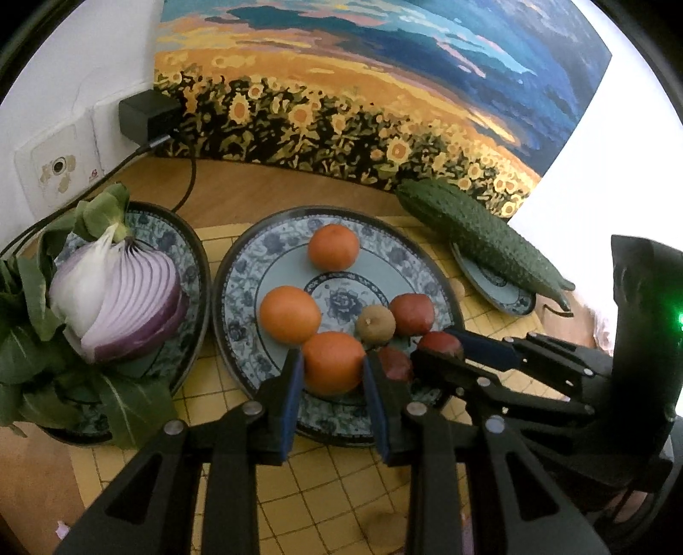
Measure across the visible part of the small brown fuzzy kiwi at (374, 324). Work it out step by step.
Physical span ≈ 2.5 cm
Edge pixels: (355, 324), (395, 324)
Apparent span = 395 - 355 = 40 px
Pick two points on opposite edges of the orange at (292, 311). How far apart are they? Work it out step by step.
Physical span ≈ 3.0 cm
Edge pixels: (270, 334), (309, 295)
Apparent span = √((309 - 270)² + (334 - 295)²) = 55 px
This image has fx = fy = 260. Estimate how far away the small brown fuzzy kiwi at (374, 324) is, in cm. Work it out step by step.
Depth = focal length × physical span / apparent span = 260 × 2.5 / 40 = 16.2 cm
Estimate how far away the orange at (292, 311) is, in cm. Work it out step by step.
Depth = focal length × physical span / apparent span = 260 × 3.0 / 55 = 14.2 cm
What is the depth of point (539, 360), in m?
0.123
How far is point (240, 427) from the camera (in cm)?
6.9
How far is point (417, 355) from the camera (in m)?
0.143
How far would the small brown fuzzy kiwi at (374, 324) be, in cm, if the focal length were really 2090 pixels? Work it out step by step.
Depth = focal length × physical span / apparent span = 2090 × 2.5 / 40 = 130.6 cm
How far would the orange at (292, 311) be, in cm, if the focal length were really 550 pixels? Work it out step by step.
Depth = focal length × physical span / apparent span = 550 × 3.0 / 55 = 30.0 cm
